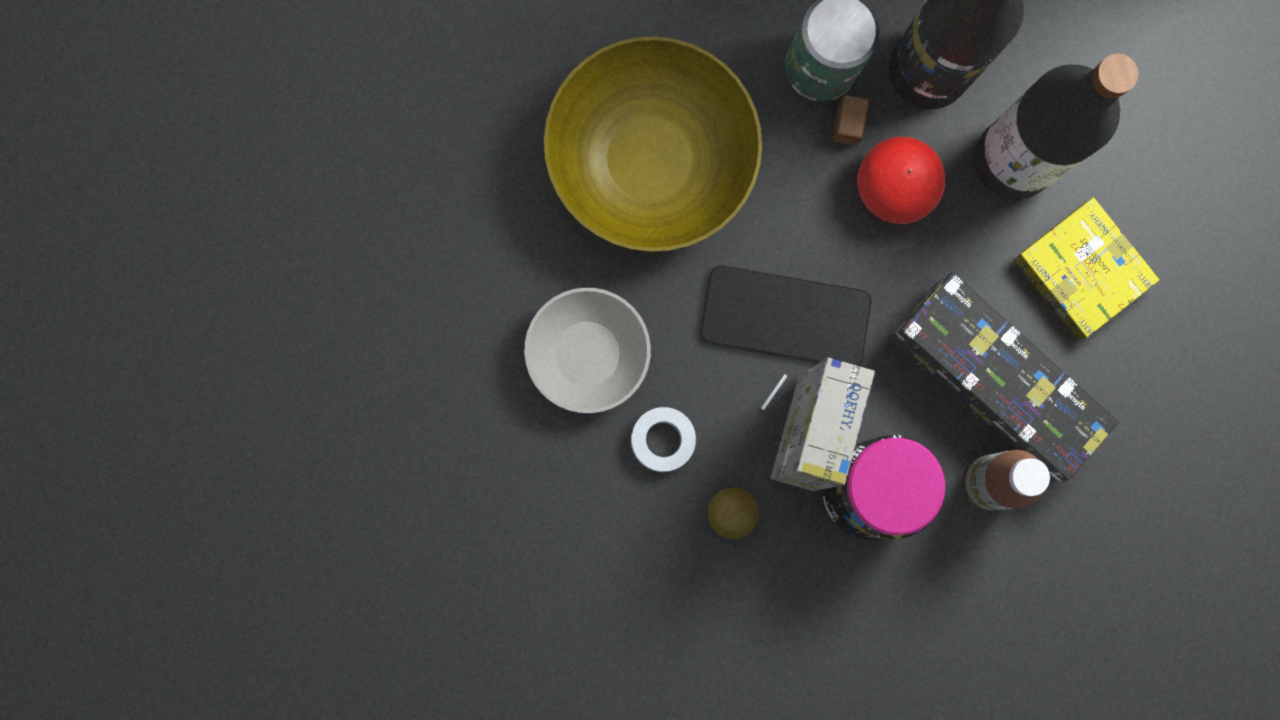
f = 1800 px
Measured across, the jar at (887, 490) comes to 0.3ft.
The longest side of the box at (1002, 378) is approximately 0.6ft.
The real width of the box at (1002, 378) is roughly 0.3ft.
